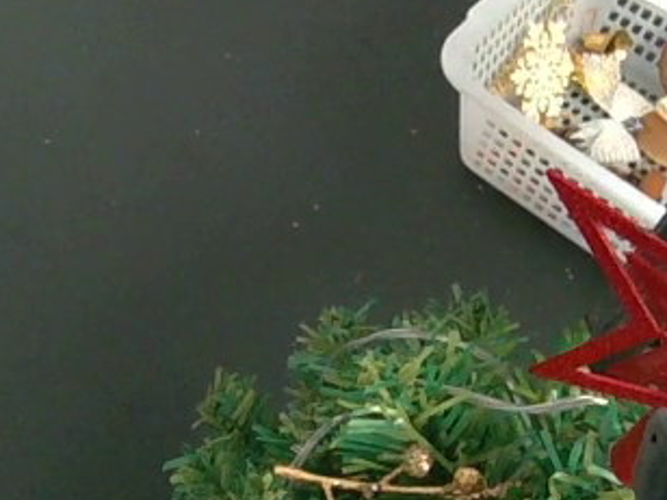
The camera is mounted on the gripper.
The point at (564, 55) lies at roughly 65.8 cm from the camera.
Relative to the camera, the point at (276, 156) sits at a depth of 60.6 cm.
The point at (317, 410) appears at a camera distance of 27.8 cm.
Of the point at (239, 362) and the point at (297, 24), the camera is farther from the point at (297, 24).
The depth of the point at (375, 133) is 63.4 cm.
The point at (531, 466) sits 23.9 cm from the camera.
